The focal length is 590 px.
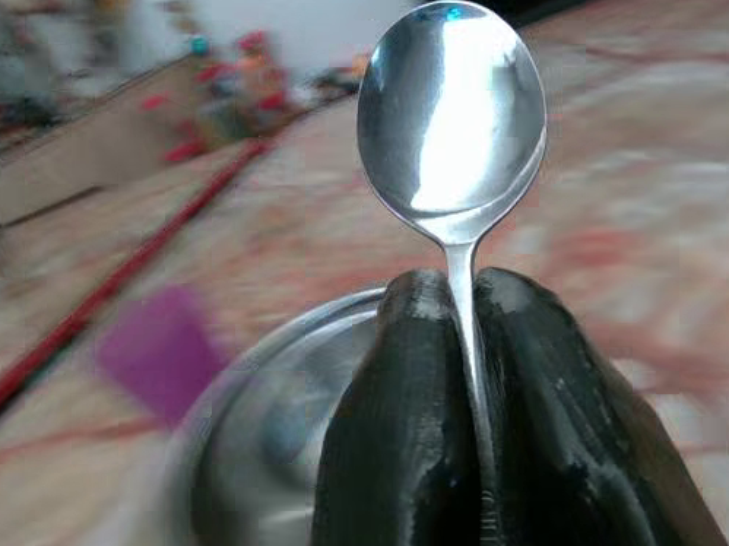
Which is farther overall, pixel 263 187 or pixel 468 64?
pixel 263 187

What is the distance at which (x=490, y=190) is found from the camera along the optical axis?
11.0 centimetres

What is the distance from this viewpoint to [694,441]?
0.748 ft

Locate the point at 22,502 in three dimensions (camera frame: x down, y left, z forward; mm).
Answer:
(155, 230, 417)

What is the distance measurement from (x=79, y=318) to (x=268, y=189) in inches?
11.10

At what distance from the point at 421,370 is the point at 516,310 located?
17 millimetres

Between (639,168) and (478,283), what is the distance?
0.38 metres

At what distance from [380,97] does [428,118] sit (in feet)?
0.04

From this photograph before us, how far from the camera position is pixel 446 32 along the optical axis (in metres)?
0.11

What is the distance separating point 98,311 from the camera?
68.7 centimetres

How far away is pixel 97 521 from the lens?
1.188ft

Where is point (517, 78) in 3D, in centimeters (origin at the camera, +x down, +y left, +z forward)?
(-3.8, -3.0, 11.1)

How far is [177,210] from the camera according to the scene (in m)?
0.91

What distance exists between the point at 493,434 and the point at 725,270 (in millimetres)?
285

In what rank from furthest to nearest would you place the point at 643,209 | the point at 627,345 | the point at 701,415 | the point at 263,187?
1. the point at 263,187
2. the point at 643,209
3. the point at 627,345
4. the point at 701,415

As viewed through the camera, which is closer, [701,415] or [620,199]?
[701,415]

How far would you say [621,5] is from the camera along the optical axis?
85.2 centimetres

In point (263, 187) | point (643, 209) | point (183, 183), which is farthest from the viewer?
point (183, 183)

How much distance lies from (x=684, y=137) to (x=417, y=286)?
426 mm

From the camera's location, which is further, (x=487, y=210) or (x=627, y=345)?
(x=627, y=345)

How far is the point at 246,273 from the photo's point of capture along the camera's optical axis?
0.59 m

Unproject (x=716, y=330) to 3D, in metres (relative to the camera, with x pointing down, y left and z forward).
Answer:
(0.027, -0.165, 0.269)

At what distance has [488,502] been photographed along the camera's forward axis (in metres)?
0.07
